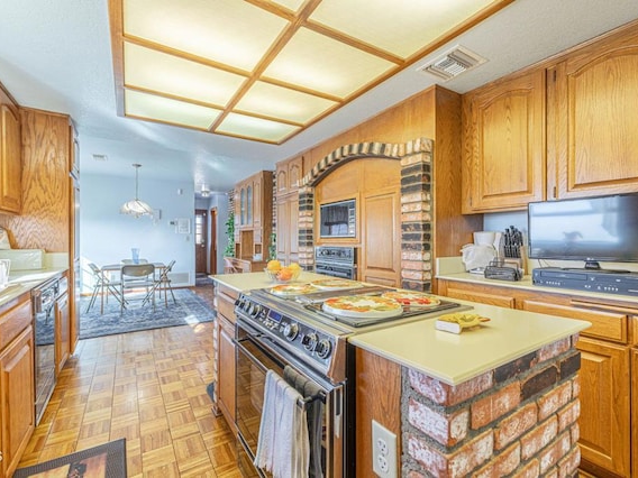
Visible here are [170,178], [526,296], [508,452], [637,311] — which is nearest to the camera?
[508,452]

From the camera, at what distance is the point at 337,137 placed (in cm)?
338

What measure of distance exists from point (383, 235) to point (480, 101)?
4.15ft

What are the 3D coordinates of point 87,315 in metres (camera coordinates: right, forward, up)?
(-3.36, 4.51, -1.11)

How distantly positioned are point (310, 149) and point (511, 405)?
3.43 metres

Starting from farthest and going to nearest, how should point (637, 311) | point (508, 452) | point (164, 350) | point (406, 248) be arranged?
point (164, 350) → point (406, 248) → point (637, 311) → point (508, 452)

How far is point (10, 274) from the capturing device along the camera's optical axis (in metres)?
2.30

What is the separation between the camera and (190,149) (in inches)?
157

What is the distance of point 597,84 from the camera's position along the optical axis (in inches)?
72.8

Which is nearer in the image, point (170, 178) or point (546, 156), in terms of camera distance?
point (546, 156)

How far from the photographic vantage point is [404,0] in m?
1.47

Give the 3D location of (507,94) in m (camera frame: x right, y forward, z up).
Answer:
(1.32, 2.25, 1.02)

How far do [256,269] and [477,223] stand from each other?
3.45 m

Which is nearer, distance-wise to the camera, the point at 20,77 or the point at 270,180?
the point at 20,77

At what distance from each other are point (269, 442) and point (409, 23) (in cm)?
202

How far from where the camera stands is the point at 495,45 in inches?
73.4

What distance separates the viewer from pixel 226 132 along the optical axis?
3262mm

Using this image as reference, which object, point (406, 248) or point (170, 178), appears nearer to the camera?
point (406, 248)

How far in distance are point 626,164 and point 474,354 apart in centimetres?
176

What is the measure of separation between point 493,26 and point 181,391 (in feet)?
10.2

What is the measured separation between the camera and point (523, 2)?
1515mm

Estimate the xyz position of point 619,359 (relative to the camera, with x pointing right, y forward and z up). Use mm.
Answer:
(1397, 1498, -562)

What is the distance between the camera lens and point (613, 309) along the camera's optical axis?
1.52 metres
